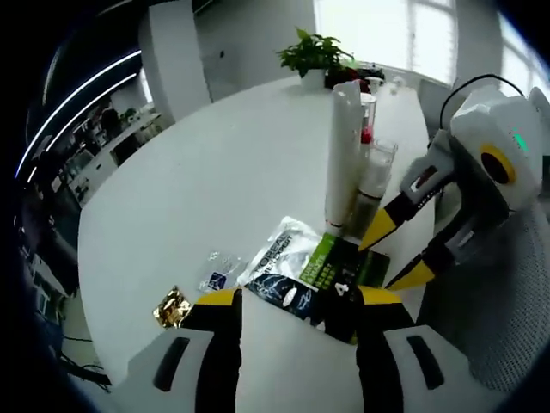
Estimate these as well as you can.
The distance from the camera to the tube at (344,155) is 5.5 in.
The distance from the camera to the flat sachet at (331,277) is 7.9 in.
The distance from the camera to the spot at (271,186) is 12.5 in.
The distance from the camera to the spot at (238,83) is 90.2 in.
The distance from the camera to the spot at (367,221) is 7.8 in.
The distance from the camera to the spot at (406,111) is 23.4 in.
